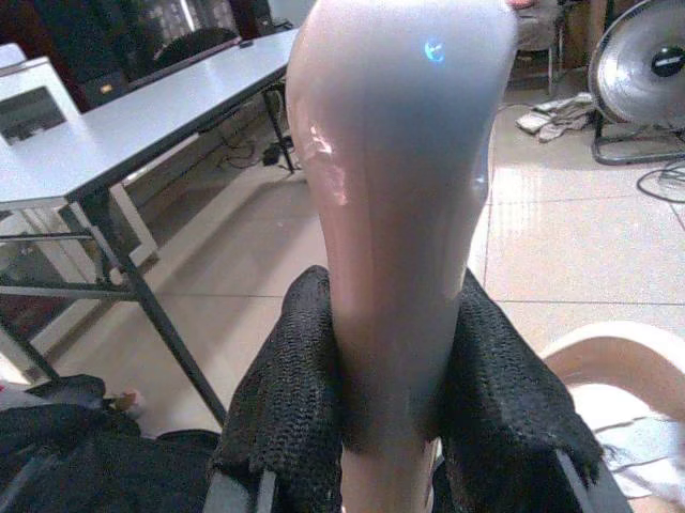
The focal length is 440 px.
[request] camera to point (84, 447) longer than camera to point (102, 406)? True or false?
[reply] false
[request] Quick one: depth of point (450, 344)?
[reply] 3 inches
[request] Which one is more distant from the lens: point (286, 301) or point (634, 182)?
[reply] point (634, 182)
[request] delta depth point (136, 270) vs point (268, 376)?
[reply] 27 inches
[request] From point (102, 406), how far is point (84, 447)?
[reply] 7 inches
